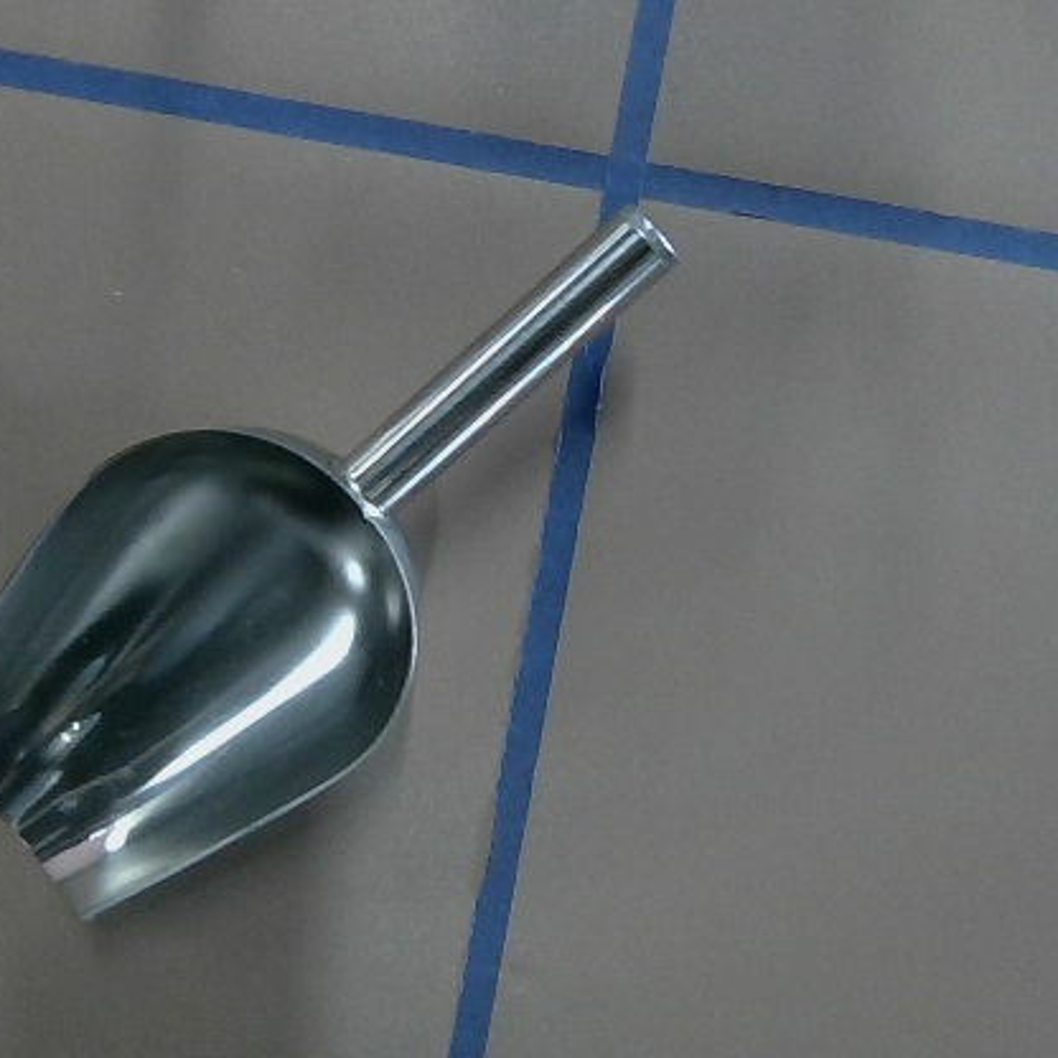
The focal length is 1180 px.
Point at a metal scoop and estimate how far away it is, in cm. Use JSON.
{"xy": [189, 662], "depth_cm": 30.2}
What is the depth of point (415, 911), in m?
0.331
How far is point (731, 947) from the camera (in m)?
0.332
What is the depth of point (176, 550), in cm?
29.5
